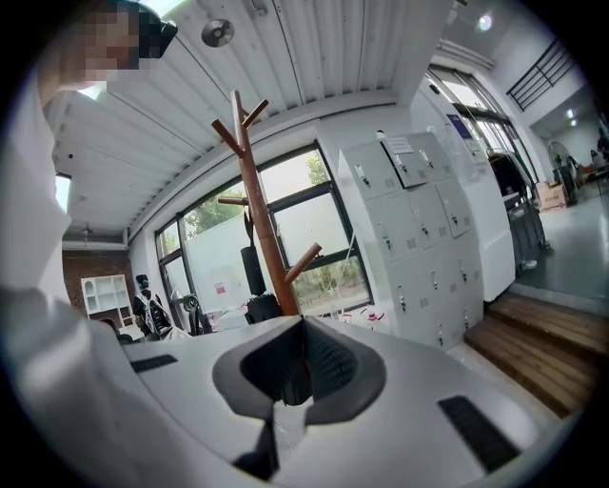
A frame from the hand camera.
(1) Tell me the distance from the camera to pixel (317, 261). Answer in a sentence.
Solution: The z-distance from the camera to pixel (317, 261) is 1.68 metres.
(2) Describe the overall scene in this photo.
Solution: A fisheye view shows a bright indoor space with large dark-framed windows, a wooden coat stand and a block of pale lockers. Part of a person in white is at the left, and wooden steps are at the right. Pale gripper parts with black pads fill the foreground.
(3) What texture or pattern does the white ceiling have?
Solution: Ridged, with parallel lines
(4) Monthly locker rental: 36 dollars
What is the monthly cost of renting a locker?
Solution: 36 dollars
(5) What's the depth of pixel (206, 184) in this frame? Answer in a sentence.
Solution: The distance between the camera and pixel (206, 184) comes out to 1.77 metres.
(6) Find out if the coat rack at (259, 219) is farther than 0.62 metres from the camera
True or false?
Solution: false
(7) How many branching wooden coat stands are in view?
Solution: There is one branching wooden coat stand.
